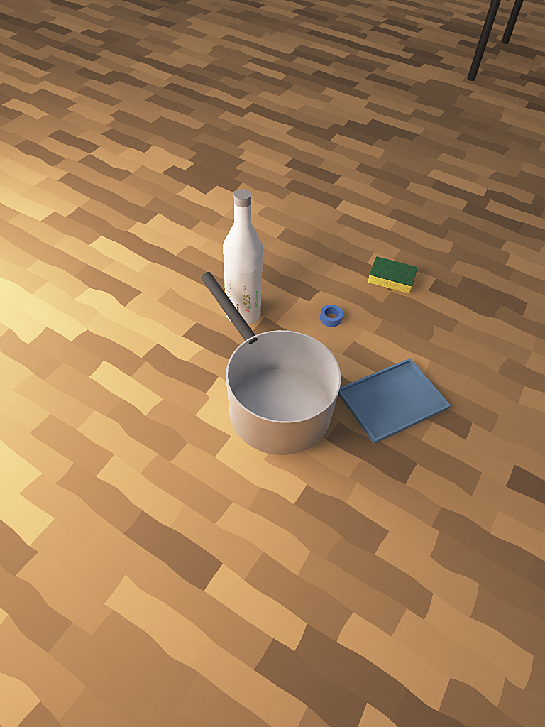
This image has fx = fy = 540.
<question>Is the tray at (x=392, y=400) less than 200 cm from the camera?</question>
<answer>yep</answer>
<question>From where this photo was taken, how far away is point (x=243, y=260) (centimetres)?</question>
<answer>101.7</answer>
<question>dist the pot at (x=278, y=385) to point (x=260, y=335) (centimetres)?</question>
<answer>12.0</answer>
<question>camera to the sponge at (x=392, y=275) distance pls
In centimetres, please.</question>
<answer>123.2</answer>
